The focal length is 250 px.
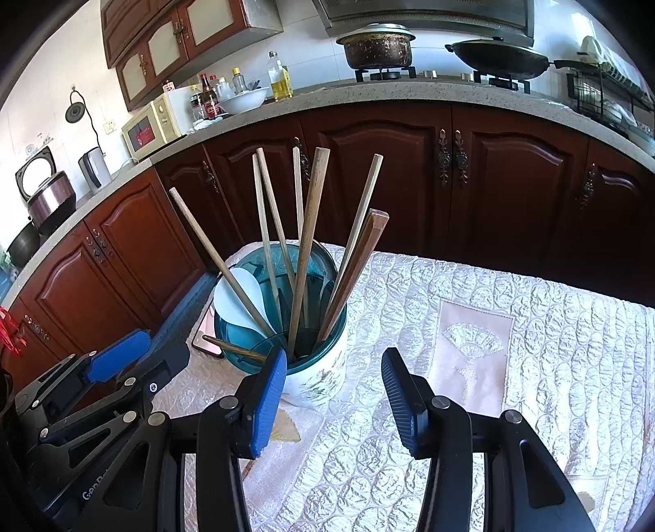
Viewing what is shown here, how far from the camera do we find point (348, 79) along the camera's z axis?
2.756 feet

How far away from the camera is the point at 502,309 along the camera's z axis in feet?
0.848

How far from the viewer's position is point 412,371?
26.5 centimetres

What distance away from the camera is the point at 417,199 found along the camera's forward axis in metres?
0.642

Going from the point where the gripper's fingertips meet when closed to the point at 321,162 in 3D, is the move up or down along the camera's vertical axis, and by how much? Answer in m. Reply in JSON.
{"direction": "up", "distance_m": 0.110}

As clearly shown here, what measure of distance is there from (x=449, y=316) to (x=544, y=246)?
22.81 inches

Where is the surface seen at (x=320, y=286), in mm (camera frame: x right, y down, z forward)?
(-9, -5, 241)

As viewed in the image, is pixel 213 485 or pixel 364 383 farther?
pixel 364 383

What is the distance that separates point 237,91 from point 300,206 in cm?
113.7

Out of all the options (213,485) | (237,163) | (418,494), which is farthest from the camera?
(237,163)

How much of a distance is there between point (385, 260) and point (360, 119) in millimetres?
438

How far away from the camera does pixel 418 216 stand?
2.231 ft

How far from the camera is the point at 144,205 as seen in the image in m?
0.861

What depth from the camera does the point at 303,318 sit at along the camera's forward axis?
24.9cm

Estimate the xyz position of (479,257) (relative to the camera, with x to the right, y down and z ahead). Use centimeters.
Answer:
(46.5, -10.4, 68.3)

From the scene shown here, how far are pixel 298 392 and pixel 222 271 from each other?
12.8 centimetres

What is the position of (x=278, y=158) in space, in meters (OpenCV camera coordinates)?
(-0.157, -0.406, 0.689)

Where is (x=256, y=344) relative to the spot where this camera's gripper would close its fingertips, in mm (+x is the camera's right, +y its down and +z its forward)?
(-75, 16, 110)

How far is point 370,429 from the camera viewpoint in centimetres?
23.3

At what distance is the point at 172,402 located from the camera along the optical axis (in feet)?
0.935

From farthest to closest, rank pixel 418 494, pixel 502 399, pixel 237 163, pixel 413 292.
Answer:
1. pixel 237 163
2. pixel 413 292
3. pixel 502 399
4. pixel 418 494

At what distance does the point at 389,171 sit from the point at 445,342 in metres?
0.510

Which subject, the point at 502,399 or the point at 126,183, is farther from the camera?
the point at 126,183

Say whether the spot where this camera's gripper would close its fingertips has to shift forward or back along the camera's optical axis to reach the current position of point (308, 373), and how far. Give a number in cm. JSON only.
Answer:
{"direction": "forward", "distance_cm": 6.0}

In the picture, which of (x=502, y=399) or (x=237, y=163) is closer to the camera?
(x=502, y=399)

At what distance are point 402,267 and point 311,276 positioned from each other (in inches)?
5.29

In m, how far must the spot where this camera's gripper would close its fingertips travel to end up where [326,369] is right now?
0.081
